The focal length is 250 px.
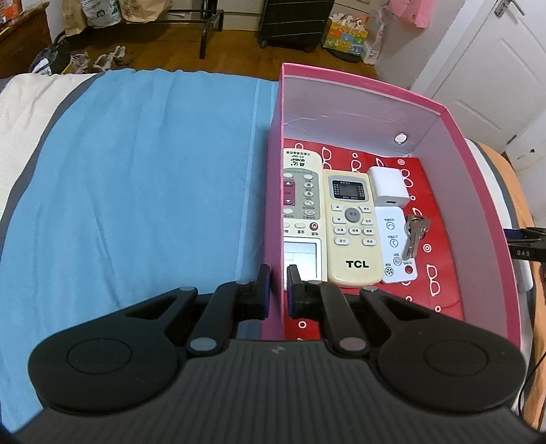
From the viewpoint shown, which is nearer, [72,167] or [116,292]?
[116,292]

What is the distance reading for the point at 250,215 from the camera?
255 mm

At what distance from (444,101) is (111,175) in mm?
1494

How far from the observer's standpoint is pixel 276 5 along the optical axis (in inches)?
39.75

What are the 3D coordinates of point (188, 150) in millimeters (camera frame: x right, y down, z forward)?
(-102, -72, 284)

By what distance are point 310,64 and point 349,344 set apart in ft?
4.80

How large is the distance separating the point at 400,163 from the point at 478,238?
0.471 feet

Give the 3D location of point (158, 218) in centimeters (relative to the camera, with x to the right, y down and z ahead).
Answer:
(-11.8, 0.7, 23.9)

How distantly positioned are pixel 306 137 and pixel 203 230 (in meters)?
0.16

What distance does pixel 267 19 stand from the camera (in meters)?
1.08

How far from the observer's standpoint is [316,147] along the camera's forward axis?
0.29m

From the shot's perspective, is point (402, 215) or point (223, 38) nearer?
point (402, 215)

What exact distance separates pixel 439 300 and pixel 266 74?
3.881ft

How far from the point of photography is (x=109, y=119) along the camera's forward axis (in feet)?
0.94

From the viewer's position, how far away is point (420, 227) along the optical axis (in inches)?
9.67

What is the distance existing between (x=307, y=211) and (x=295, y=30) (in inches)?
53.34

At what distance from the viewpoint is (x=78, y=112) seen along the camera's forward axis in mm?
282

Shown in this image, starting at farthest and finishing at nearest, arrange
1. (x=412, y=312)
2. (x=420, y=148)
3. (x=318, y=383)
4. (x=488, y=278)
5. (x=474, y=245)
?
1. (x=420, y=148)
2. (x=474, y=245)
3. (x=488, y=278)
4. (x=412, y=312)
5. (x=318, y=383)

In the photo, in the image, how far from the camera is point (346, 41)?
1297mm

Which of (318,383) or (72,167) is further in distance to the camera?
(72,167)

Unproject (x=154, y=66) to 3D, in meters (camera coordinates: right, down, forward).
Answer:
(-0.588, -0.704, 0.991)

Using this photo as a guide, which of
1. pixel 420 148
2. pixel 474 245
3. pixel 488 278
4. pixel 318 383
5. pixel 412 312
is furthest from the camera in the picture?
pixel 420 148

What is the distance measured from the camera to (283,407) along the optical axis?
4.1 centimetres
